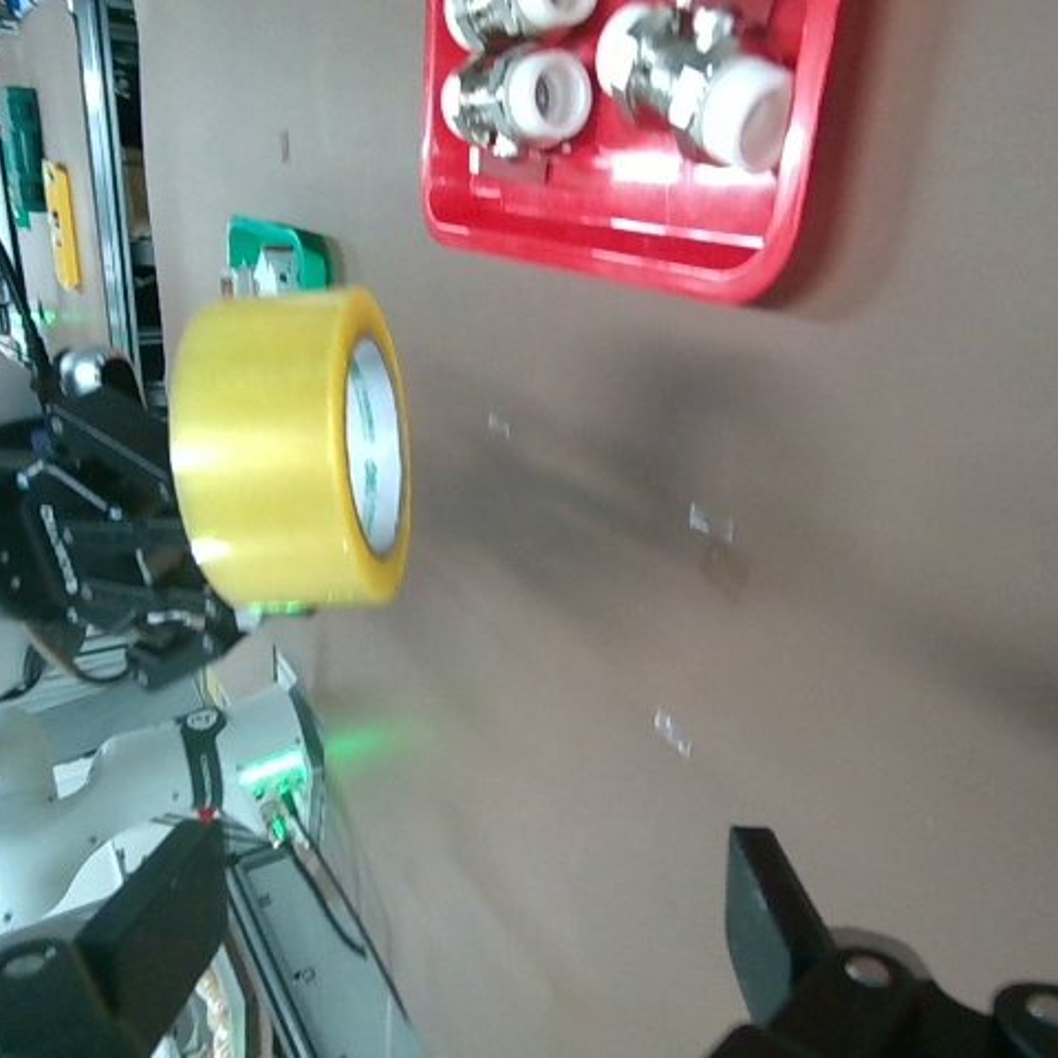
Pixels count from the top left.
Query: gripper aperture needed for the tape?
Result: 79 millimetres.
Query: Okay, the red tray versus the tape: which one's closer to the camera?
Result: The tape.
